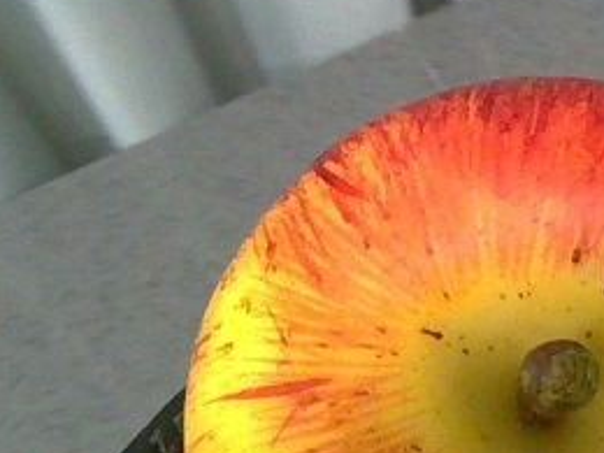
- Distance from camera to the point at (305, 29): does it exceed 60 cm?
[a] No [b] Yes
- a
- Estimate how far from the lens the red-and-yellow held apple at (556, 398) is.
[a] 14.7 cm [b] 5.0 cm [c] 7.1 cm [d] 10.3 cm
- c
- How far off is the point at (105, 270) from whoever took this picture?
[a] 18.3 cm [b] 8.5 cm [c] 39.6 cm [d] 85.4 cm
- c
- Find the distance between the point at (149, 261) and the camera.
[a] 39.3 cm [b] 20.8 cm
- a
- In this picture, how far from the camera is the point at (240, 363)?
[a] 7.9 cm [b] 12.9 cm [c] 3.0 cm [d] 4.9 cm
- a
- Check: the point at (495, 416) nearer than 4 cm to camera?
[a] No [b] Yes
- a
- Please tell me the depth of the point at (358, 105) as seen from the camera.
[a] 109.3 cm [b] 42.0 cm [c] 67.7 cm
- b
